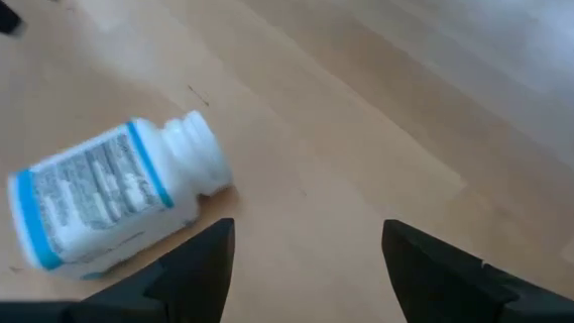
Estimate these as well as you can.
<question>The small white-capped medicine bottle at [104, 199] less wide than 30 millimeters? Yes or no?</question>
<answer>no</answer>
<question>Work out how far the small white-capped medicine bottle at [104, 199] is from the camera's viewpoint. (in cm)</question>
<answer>Roughly 12.8 centimeters from the viewpoint.</answer>
